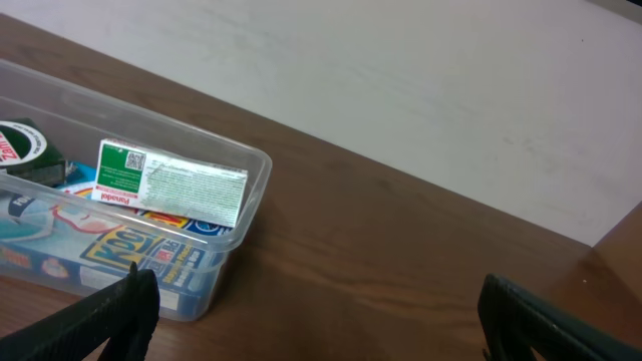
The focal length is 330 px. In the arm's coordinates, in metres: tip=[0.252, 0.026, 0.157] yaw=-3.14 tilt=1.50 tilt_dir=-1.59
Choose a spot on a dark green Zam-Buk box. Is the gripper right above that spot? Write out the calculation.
Dark green Zam-Buk box: at (32, 160)
Going straight down, the gripper lands: below the picture
Offset right in the picture ≈ -0.199 m
Offset up in the picture ≈ 0.152 m
Picture right, in the arm's axes = (cos(yaw), sin(yaw)) = (cos(-3.14), sin(-3.14)) = (-1.000, -0.002)
Picture up, in the arm's axes = (-sin(yaw), cos(yaw)) = (0.002, -1.000)
Move = offset right * picture right + offset up * picture up = -0.199 * (-1.000, -0.002) + 0.152 * (0.002, -1.000) = (0.199, -0.152) m
Target = tip + move = (0.252, 0.026) + (0.199, -0.152) = (0.451, -0.126) m
Length of the move = sqrt(0.199^2 + (-0.152)^2) = 0.250 m
Lined up (within 0.02 m)? 0.250 >= 0.02, so no
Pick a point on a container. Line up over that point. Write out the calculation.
Container: at (78, 116)
Going straight down, the gripper lands: below the picture
Offset right in the picture ≈ -0.199 m
Offset up in the picture ≈ 0.207 m
Picture right, in the arm's axes = (cos(yaw), sin(yaw)) = (cos(-3.14), sin(-3.14)) = (-1.000, -0.002)
Picture up, in the arm's axes = (-sin(yaw), cos(yaw)) = (0.002, -1.000)
Move = offset right * picture right + offset up * picture up = -0.199 * (-1.000, -0.002) + 0.207 * (0.002, -1.000) = (0.199, -0.207) m
Target = tip + move = (0.252, 0.026) + (0.199, -0.207) = (0.451, -0.181) m
Length of the move = sqrt(0.199^2 + (-0.207)^2) = 0.287 m
Lined up before moving (within 0.02 m)? 0.287 >= 0.02, so no
